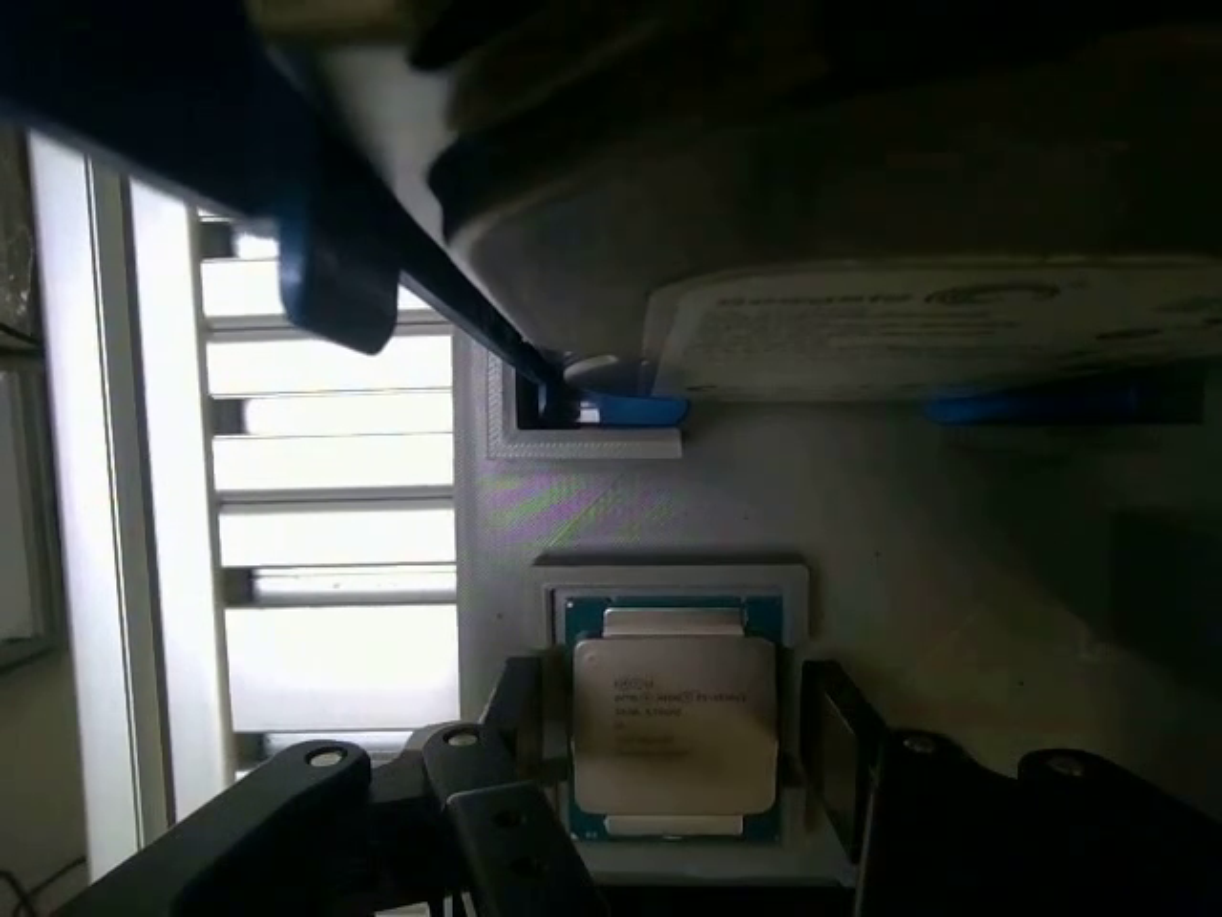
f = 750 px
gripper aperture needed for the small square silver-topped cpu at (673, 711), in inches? The breadth of the small square silver-topped cpu at (673, 711) is about 1.6in.
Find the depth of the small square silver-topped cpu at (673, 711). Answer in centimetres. From the lens, the small square silver-topped cpu at (673, 711) is about 15.3cm away.
